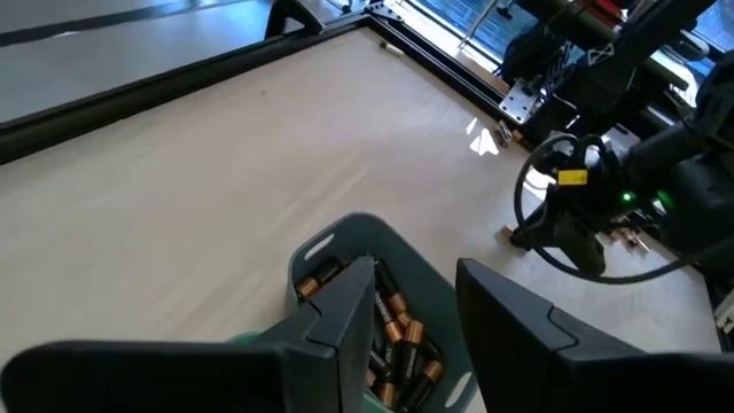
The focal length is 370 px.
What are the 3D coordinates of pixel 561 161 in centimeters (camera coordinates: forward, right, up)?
(36.6, 18.9, 4.9)

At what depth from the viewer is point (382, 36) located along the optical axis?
651mm

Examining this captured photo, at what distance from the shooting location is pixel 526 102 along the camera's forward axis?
675mm

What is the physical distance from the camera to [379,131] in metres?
0.484

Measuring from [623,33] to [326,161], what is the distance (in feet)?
1.468

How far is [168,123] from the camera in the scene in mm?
357

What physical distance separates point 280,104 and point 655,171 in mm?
387

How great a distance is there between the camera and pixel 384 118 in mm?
505

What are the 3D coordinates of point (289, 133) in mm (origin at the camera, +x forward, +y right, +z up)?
(415, -90, 86)

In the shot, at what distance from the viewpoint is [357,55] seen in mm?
578

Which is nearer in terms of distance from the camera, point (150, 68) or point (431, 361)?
point (431, 361)

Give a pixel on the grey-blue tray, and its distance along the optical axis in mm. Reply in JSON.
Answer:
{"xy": [395, 343], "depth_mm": 297}

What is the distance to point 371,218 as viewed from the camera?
305mm

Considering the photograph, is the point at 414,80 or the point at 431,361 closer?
the point at 431,361

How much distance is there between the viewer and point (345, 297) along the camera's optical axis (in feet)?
0.254

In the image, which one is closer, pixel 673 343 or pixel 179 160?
pixel 179 160

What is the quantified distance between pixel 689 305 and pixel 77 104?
2.552 feet

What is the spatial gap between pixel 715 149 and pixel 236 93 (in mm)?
450
